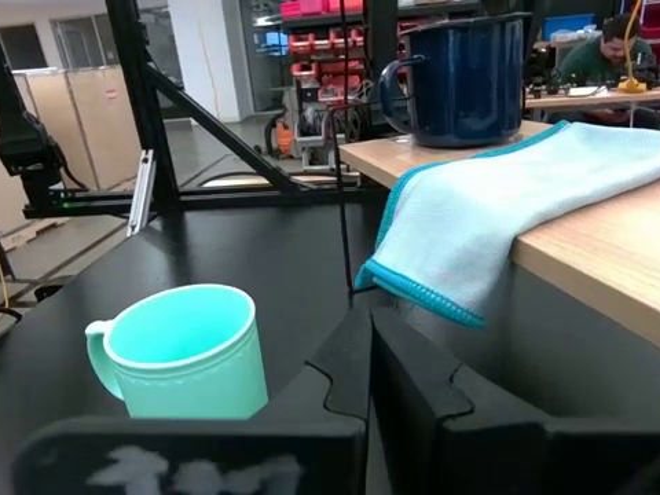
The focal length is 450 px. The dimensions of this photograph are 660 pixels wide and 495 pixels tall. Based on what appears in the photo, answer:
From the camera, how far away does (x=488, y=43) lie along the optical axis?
12.12 inches

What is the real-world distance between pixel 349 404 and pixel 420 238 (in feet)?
0.569

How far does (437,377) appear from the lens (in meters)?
0.069

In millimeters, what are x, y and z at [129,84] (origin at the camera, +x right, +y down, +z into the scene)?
(-311, -253, 682)

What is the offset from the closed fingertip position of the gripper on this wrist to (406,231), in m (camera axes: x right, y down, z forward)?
(0.032, -0.027, 0.130)

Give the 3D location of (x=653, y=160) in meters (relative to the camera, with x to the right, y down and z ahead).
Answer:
(0.179, -0.048, 0.247)

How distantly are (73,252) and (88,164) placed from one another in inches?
28.97

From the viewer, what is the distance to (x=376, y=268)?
0.794ft

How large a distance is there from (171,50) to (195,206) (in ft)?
14.776

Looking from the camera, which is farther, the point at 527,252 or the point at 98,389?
the point at 98,389

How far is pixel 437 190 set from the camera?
0.235 metres

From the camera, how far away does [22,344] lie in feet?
1.386

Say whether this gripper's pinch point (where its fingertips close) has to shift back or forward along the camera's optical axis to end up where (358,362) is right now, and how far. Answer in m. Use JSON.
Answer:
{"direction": "back", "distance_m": 0.034}

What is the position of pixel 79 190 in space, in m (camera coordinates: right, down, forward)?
(-0.490, -0.111, 0.857)

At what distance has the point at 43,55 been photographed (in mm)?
4103

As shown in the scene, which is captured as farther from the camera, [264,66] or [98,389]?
[264,66]

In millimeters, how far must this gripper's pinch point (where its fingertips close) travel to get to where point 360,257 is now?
425

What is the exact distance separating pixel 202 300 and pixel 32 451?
26.6cm

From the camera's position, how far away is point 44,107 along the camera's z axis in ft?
9.897

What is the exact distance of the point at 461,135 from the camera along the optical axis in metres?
0.339

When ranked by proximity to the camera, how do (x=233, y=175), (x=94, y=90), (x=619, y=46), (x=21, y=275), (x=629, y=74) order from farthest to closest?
(x=94, y=90)
(x=21, y=275)
(x=619, y=46)
(x=629, y=74)
(x=233, y=175)

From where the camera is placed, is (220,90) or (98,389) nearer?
(98,389)

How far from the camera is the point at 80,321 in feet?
1.491

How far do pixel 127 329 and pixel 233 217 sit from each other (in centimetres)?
45.0

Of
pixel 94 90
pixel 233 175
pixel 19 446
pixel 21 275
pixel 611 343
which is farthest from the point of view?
pixel 94 90

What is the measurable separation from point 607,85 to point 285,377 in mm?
2125

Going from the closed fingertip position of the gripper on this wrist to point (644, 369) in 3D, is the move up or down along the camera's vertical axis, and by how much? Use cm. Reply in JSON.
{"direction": "down", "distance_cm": 7.0}
